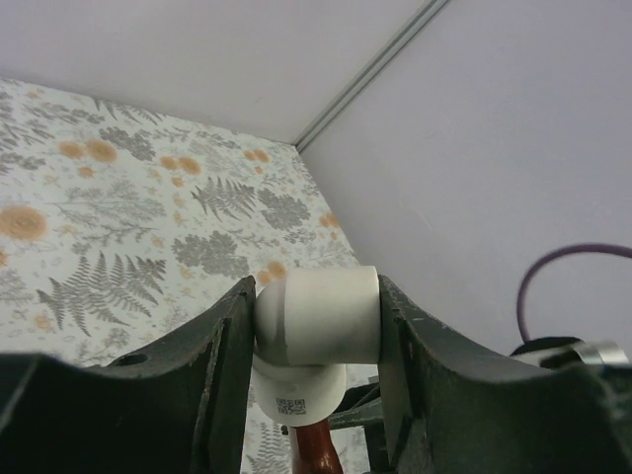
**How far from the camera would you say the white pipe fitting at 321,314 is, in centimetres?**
The distance between the lens and the white pipe fitting at 321,314 is 12.1 cm.

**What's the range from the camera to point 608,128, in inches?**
From where the picture was taken, point 608,128 is about 26.1 in away.

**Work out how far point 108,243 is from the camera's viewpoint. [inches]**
The distance between the lens and point 108,243 is 19.1 in.

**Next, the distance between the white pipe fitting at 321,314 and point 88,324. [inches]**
The white pipe fitting at 321,314 and point 88,324 are 15.5 in apart.

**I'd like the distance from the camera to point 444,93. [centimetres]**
The camera is separated from point 444,93 by 82.1 cm.

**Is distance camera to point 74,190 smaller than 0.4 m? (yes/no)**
No.

